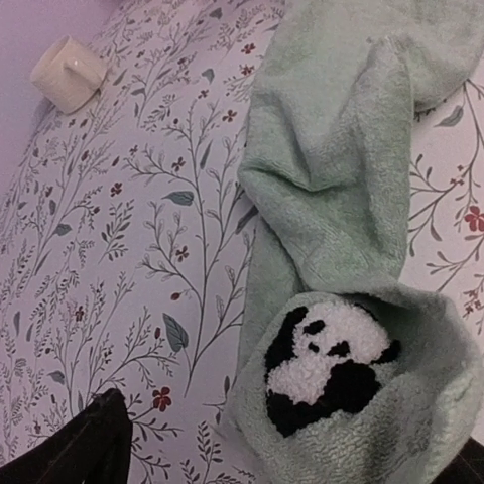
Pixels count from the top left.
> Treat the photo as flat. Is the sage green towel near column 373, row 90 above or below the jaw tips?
above
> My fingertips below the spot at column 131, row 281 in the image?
yes
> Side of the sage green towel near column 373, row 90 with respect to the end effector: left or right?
right
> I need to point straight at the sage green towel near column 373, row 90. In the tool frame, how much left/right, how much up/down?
right by 6.5 cm, up by 8.7 cm
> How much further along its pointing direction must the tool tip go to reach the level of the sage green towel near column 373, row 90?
13.4 cm
